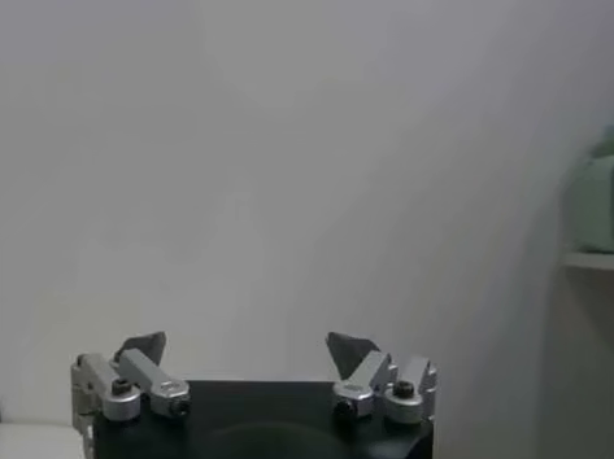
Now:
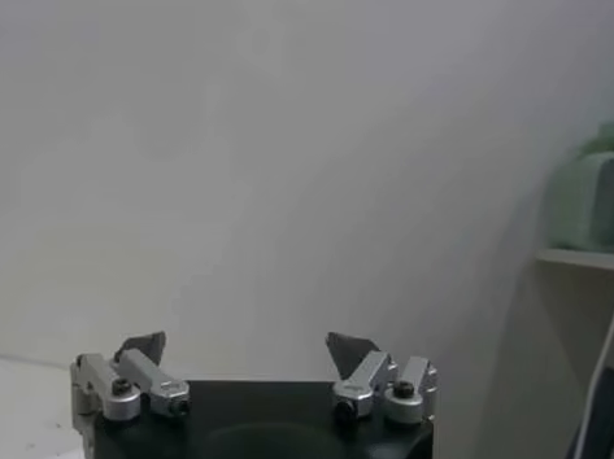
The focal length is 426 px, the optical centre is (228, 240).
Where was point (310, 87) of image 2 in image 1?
[320, 136]
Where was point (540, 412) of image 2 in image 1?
[597, 414]
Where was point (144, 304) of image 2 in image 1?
[195, 358]
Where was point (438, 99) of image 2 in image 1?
[441, 128]
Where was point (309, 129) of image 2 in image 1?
[324, 174]
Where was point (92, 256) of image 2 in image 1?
[141, 319]
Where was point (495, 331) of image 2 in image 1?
[535, 339]
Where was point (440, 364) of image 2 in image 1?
[487, 379]
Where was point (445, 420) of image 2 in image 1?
[501, 433]
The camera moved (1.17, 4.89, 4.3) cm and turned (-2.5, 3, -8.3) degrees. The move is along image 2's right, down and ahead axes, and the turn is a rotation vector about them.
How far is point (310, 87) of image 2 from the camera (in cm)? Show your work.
Same point in image 1: (320, 136)
Lens distortion: small
Corrected for the turn = (320, 136) rotated by (2.5, -3, 8.3) degrees = (313, 130)
Parallax in y = 130 - 87 = 43 px
Pixels from centre = 130 - 240 = -110 px
Depth = (focal length * move down - pixels from centre * move ahead) / parallax = (426 * 4.89 - (-110) * 4.3) / 43 = (2083.14 - (-473)) / 43 = 2556.14 / 43 = 59.4 cm
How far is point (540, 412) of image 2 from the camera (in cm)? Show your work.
Same point in image 1: (597, 414)
Lens distortion: small
Corrected for the turn = (597, 414) rotated by (2.5, -3, 8.3) degrees = (528, 433)
Parallax in y = 433 - 412 = 21 px
Pixels from centre = 433 - 240 = 193 px
Depth = (focal length * move down - pixels from centre * move ahead) / parallax = (426 * 4.89 - 193 * 4.3) / 21 = (2083.14 - 829.9) / 21 = 1253.24 / 21 = 59.7 cm
